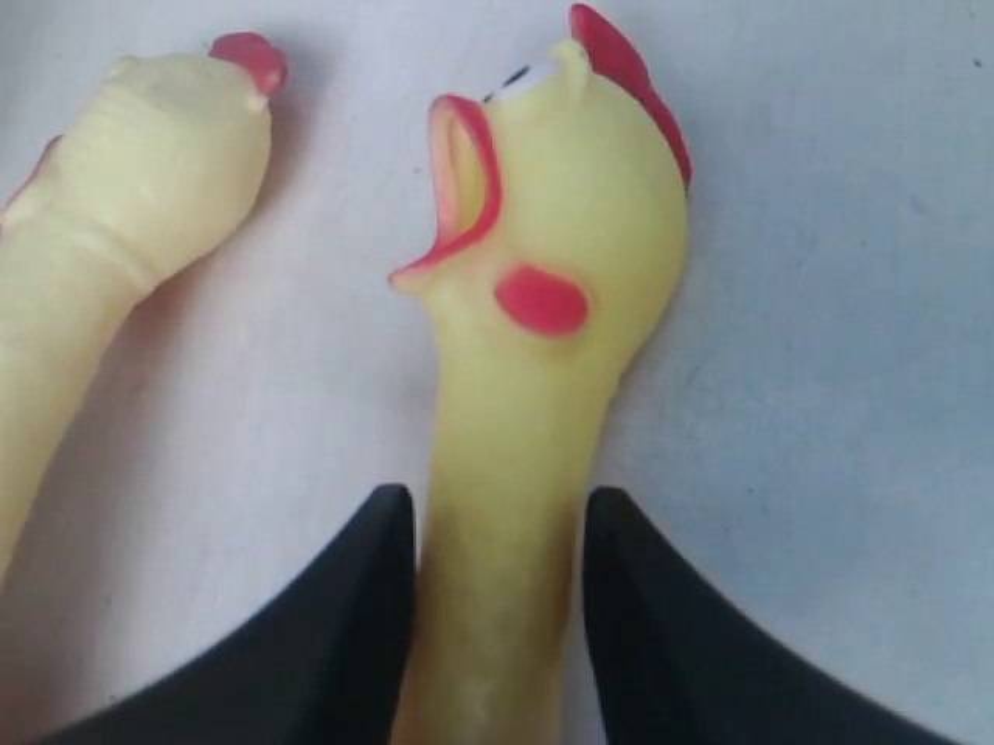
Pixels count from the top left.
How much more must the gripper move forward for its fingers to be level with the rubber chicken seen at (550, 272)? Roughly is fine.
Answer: Approximately 1 cm.
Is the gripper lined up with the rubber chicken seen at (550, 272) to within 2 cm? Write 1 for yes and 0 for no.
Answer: 0
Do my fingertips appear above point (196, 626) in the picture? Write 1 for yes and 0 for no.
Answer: 1.
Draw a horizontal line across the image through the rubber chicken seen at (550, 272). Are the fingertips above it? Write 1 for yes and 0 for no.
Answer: 0.
